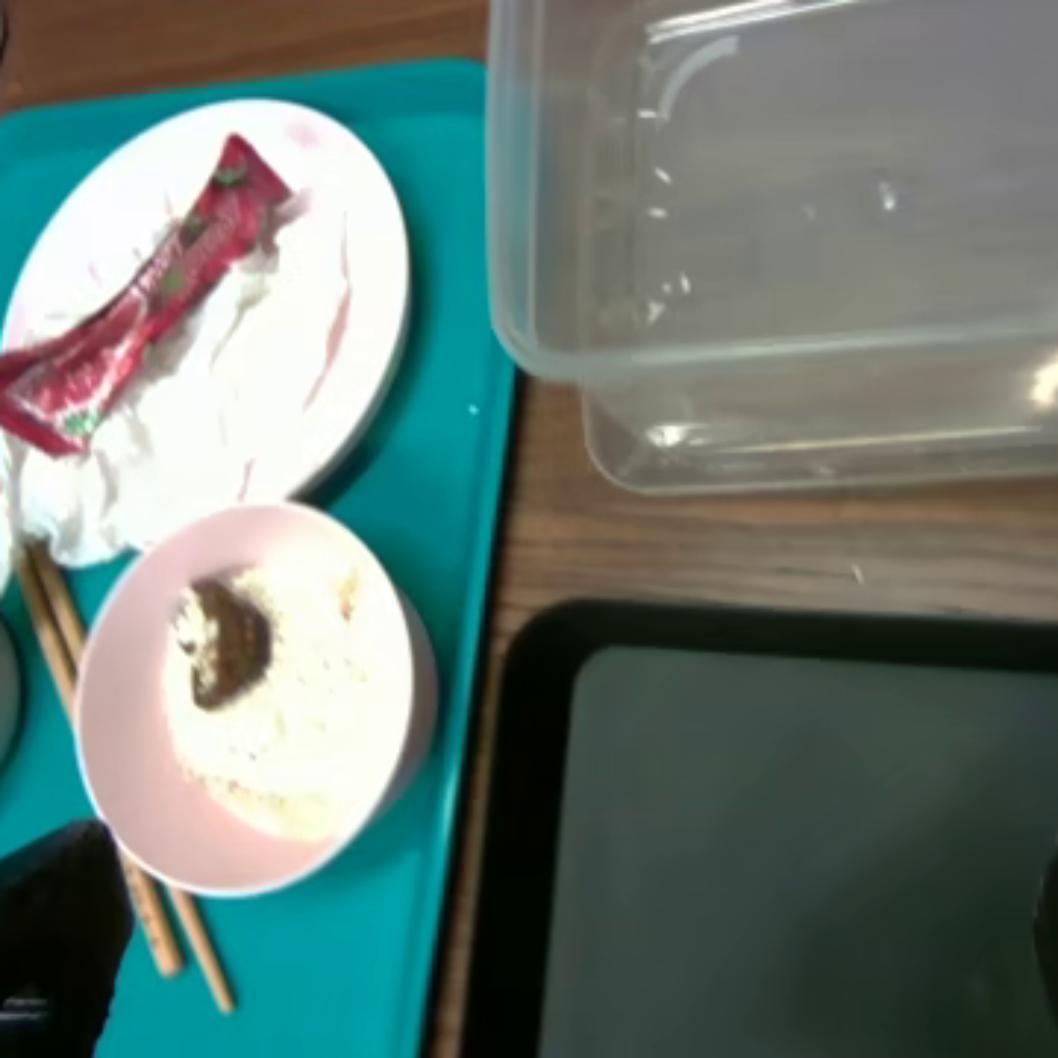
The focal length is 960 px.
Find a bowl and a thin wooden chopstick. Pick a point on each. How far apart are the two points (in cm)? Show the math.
Bowl: pixel (204, 850), depth ≈ 29.8 cm
Thin wooden chopstick: pixel (39, 571), depth ≈ 37.6 cm
Offset across the image ≈ 12.8 cm
Depth offset = 37.6 − 29.8 = 7.8 cm
Total distance = √(offset across the image² + depth offset²) = √(12.8² + 7.8²) = 15.0 cm
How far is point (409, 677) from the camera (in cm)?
28.4
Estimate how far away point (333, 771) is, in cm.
31.4
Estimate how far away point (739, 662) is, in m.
0.293
